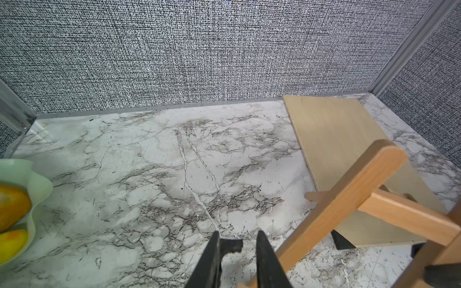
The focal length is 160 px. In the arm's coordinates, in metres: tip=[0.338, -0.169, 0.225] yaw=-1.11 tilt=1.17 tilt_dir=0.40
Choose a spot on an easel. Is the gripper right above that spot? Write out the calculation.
Easel: at (356, 192)
Spot straight below the gripper: (219, 271)
Error right in the picture ≈ 0.091 m
Error up in the picture ≈ 0.030 m
Picture right, in the arm's axes = (cos(yaw), sin(yaw)) = (cos(-1.11), sin(-1.11)) = (0.445, -0.896)
Picture up, in the arm's axes = (-sin(yaw), cos(yaw)) = (0.896, 0.445)
Move = error right × picture right + error up × picture up = 0.091 × (0.445, -0.896) + 0.030 × (0.896, 0.445) = (0.067, -0.068) m
Goal = tip + move = (0.338, -0.169) + (0.067, -0.068) = (0.405, -0.237) m
Length of the move = √(0.067² + (-0.068)²) = 0.095 m
Lined up (within 0.02 m)? 0.095 ≥ 0.02, so no
